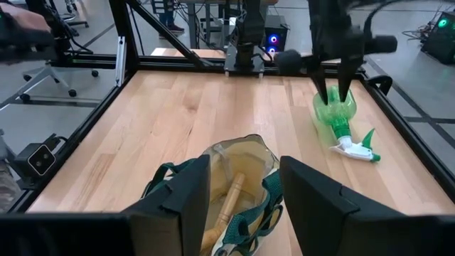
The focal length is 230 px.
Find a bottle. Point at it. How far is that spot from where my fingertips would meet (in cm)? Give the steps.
Where the fingertips would meet: at (249, 167), depth ≈ 10.9 cm
Bottle: at (335, 113), depth ≈ 49.1 cm
Forward = object depth − fingertip depth = 49.1 − 10.9 = 38.2 cm
Right of the fingertips ≈ 22.1 cm
Down from the fingertips ≈ -5.0 cm
Straight-line distance = √(forward² + right² + down²) = √(38.2² + 22.1² + (-5.0)²) = 44.4 cm
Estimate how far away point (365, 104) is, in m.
0.61
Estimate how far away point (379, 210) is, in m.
0.06
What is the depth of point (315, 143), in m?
0.50
